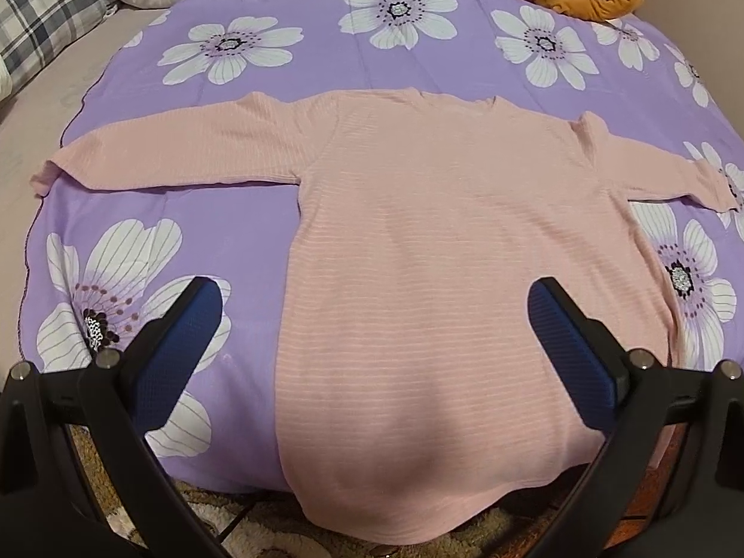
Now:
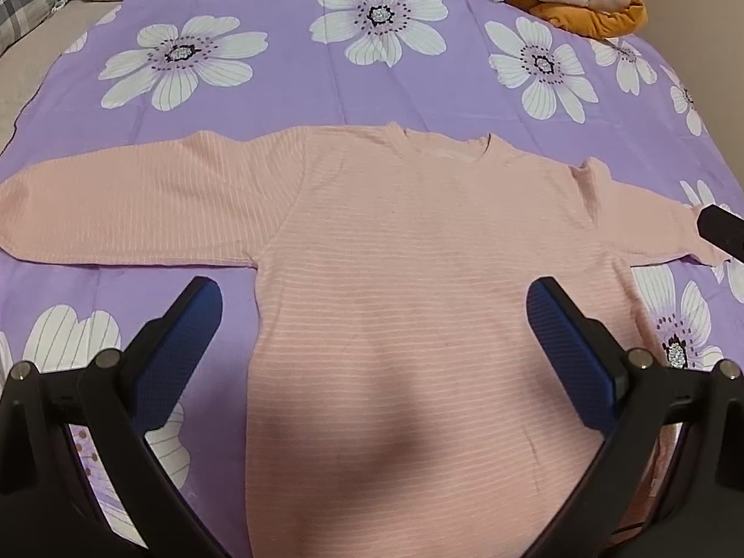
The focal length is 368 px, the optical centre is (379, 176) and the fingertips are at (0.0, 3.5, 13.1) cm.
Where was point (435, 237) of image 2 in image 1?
[448, 166]
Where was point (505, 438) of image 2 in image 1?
[511, 319]
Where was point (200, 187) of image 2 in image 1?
[254, 131]
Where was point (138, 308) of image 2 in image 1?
[199, 215]
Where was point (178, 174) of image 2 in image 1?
[235, 124]
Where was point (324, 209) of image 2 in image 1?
[354, 145]
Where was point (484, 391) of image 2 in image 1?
[492, 277]
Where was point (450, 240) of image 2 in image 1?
[461, 168]
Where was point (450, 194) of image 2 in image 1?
[460, 137]
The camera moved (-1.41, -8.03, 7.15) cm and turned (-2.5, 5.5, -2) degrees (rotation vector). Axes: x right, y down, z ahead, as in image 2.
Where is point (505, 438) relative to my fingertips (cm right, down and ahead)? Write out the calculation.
Match in image 1: (511, 319)
Lens distortion: too large to triangulate
Depth ≈ 19.8 cm
Right of the camera ≈ 8.8 cm
Down from the camera ≈ 18.3 cm
From the fingertips = (right, down, depth) - fingertips = (8.8, 18.3, 19.8) - (0.0, 3.5, 13.1) = (8.8, 14.8, 6.7) cm
Between the fingers? no
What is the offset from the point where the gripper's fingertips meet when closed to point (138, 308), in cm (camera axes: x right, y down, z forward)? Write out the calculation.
Match in image 1: (199, 215)
Lens distortion: too large to triangulate
Depth ≈ 21.3 cm
Right of the camera ≈ -17.5 cm
Down from the camera ≈ 9.6 cm
From the fingertips = (right, down, depth) - fingertips = (-17.5, 9.6, 21.3) - (0.0, 3.5, 13.1) = (-17.5, 6.1, 8.2) cm
Between the fingers? no
